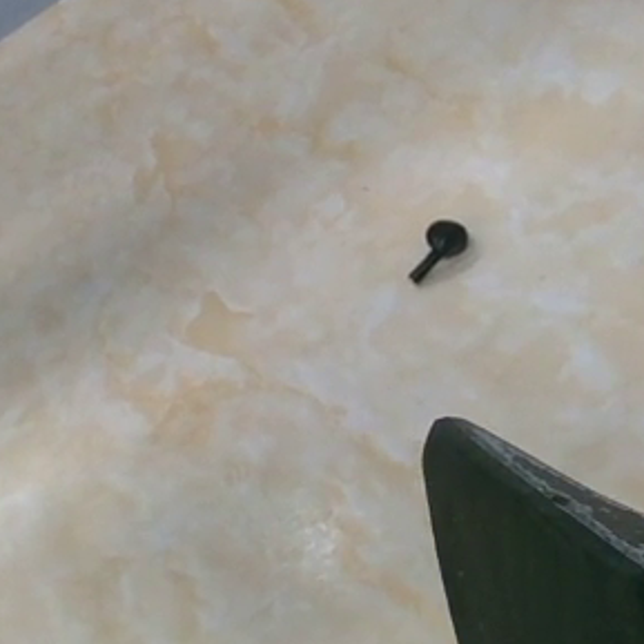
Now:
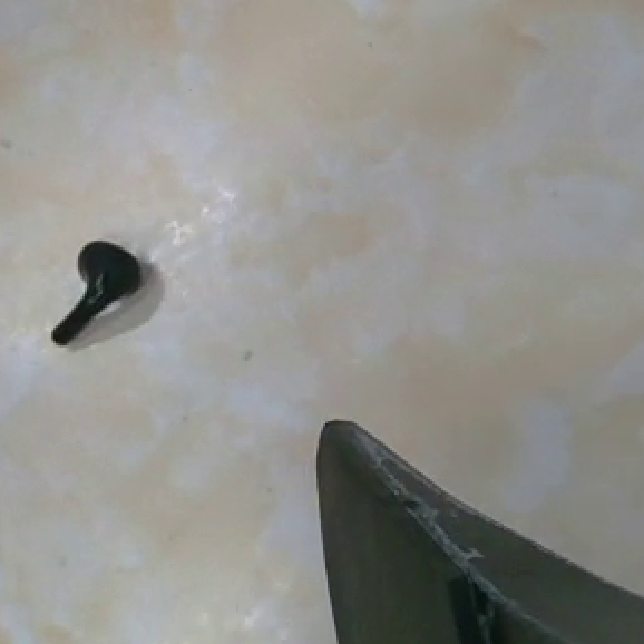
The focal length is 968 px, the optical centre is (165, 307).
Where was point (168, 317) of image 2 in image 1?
[486, 263]
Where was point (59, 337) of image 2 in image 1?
[414, 278]
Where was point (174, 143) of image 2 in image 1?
[480, 177]
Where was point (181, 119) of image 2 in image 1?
[483, 165]
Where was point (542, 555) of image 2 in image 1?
on the gripper
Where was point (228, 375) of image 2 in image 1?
[529, 289]
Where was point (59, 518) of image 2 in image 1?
[417, 380]
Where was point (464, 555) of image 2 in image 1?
on the gripper
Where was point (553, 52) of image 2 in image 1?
out of view
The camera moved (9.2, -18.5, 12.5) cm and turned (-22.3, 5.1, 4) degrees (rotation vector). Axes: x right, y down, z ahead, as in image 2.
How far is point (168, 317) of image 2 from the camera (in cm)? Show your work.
Same point in image 1: (486, 263)
Lens distortion: small
Without the rotation = (486, 263) rotated by (22.3, -5.1, -4) degrees = (402, -158)
Shift in y = -158 − 317 = -475 px
Pixels from centre = -158 − 307 = -465 px
Depth = (focal length × move down − pixels from centre × move ahead) ÷ shift = (968 × (-18.5) − (-465) × 12.5) ÷ (-475) = (-17908 − (-5812.5)) ÷ (-475) = -12095.5 ÷ (-475) = 25.5 cm
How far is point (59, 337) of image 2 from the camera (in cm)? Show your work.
Same point in image 1: (414, 278)
Lens distortion: small
Without the rotation = (414, 278) rotated by (22.3, -5.1, -4) degrees = (326, -136)
Shift in y = -136 − 337 = -473 px
Pixels from centre = -136 − 307 = -443 px
Depth = (focal length × move down − pixels from centre × move ahead) ÷ shift = (968 × (-18.5) − (-443) × 12.5) ÷ (-473) = (-17908 − (-5537.5)) ÷ (-473) = -12370.5 ÷ (-473) = 26.2 cm
